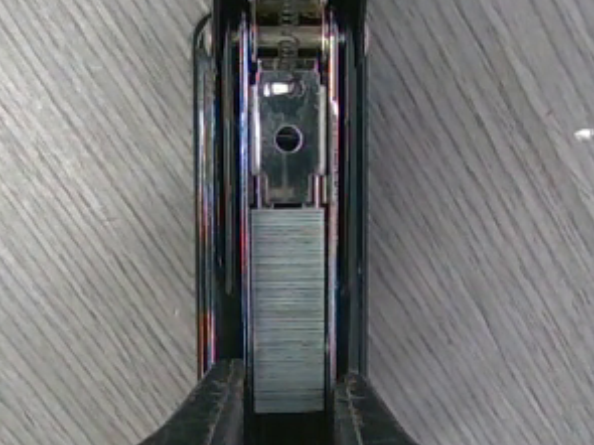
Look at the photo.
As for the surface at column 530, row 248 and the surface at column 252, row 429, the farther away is the surface at column 530, row 248.
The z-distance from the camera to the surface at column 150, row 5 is 15cm.
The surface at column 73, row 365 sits 16cm from the camera.
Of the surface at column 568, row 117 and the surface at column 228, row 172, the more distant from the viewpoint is the surface at column 568, row 117.
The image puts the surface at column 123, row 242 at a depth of 16cm.
